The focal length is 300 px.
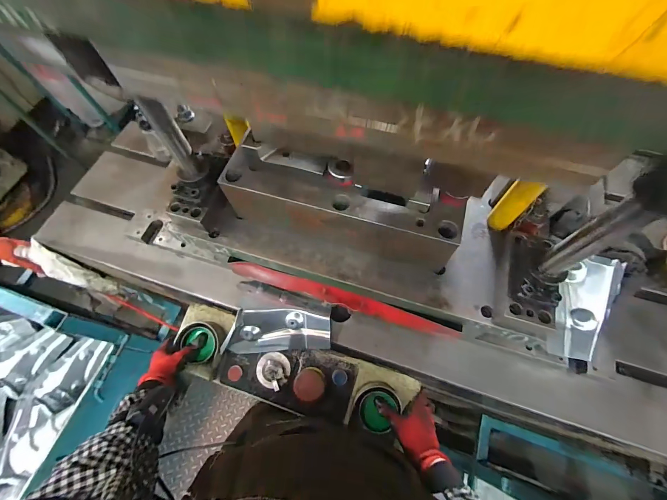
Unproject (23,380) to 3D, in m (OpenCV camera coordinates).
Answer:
(-0.971, 0.409, 0.954)

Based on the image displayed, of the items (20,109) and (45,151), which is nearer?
(20,109)

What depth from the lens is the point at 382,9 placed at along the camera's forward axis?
0.14 metres

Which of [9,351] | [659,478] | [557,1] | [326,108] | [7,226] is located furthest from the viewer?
[7,226]

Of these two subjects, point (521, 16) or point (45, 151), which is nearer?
point (521, 16)

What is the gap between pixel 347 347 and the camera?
0.60 metres

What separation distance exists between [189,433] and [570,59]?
149.5cm

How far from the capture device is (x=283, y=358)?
610mm

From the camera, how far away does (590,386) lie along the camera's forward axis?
0.56 m

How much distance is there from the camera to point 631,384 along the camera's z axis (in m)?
0.55

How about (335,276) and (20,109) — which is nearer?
(335,276)

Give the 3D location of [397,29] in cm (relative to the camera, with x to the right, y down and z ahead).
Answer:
(2.9, -10.2, 14.1)

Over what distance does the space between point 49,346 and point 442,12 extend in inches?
53.51

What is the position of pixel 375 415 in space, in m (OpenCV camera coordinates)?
(0.076, 0.300, 0.551)

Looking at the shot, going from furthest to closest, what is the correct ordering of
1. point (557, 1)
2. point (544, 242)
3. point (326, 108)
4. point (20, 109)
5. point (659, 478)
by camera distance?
1. point (20, 109)
2. point (659, 478)
3. point (544, 242)
4. point (326, 108)
5. point (557, 1)

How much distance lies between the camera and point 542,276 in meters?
0.43

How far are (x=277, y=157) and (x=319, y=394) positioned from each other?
0.43m

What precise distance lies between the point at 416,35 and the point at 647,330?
2.603 feet

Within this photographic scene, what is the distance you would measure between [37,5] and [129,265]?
64.8 centimetres

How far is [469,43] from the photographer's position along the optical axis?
0.14 m

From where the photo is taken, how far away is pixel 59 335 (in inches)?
39.69

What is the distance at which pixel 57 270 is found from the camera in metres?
0.73

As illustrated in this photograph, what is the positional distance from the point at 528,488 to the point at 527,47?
89.7 cm
